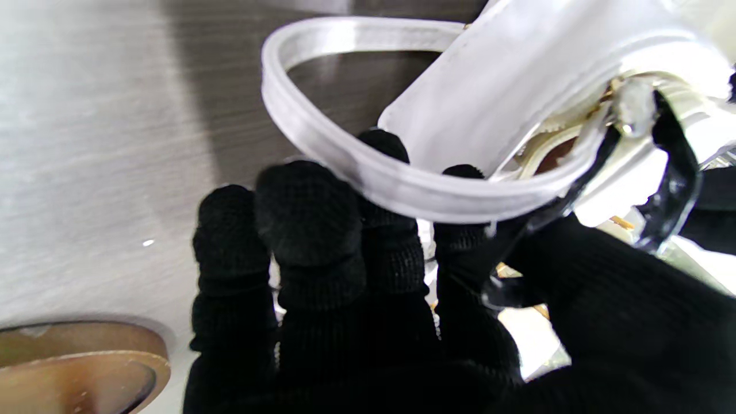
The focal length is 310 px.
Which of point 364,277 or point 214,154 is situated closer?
point 364,277

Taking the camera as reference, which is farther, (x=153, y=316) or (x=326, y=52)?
(x=153, y=316)

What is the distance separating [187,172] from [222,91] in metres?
0.033

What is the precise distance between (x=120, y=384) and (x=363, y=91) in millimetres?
196

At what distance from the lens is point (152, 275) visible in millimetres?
136

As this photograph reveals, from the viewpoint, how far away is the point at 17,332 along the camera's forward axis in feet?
0.378

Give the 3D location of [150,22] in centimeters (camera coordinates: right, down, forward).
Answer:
(-5.4, -4.4, 7.5)

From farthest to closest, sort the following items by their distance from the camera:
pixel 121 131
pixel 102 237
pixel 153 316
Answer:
pixel 153 316 → pixel 102 237 → pixel 121 131

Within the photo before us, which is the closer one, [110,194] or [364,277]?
[364,277]

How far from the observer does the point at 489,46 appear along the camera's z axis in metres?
0.124

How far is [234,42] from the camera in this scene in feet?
0.289

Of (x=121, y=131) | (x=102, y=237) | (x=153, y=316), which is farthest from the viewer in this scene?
(x=153, y=316)

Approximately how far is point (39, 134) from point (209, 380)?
77 millimetres

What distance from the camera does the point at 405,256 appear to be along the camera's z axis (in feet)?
0.300

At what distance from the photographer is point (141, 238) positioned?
119 mm

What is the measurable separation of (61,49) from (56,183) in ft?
0.133

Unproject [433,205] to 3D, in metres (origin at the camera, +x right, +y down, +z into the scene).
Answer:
(0.015, 0.000, 0.080)

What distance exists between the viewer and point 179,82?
0.288 feet

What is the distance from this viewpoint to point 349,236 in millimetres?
67

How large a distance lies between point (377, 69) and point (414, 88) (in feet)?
0.065

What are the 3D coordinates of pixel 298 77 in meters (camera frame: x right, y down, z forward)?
(-0.026, -0.043, 0.107)

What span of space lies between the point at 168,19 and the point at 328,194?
6.2 centimetres

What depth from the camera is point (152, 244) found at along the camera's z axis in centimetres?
12.4
